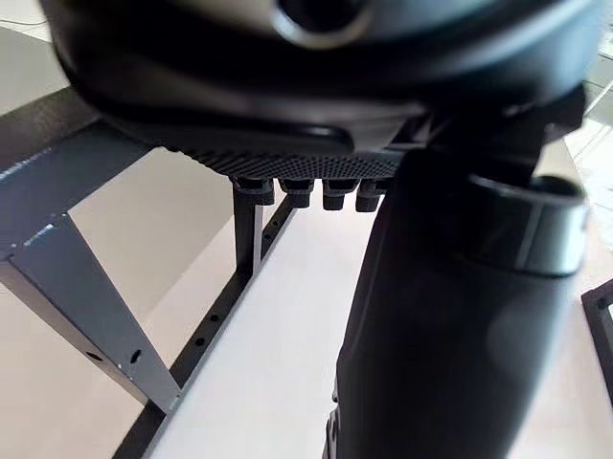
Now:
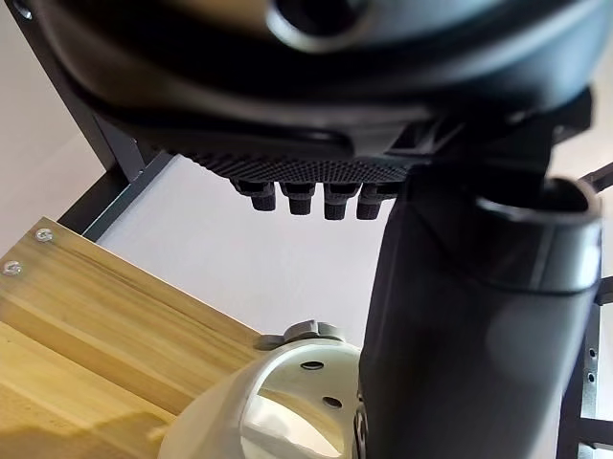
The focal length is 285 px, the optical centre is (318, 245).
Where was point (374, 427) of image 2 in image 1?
on the gripper
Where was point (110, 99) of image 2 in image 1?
on the gripper
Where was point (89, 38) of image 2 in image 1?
on the gripper
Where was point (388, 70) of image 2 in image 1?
on the gripper
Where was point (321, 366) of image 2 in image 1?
out of view
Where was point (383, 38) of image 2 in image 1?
on the gripper
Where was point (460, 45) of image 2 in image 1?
on the gripper
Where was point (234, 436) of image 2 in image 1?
out of view
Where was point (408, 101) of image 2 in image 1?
on the gripper
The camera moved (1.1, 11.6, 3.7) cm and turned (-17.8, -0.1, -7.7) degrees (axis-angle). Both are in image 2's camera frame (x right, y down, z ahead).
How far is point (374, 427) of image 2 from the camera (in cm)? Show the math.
Same point in image 1: it moves with the camera, so can't triangulate
Depth ≈ 6.7 cm
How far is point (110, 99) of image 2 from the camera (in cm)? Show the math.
Same point in image 1: it moves with the camera, so can't triangulate
Depth ≈ 4.7 cm
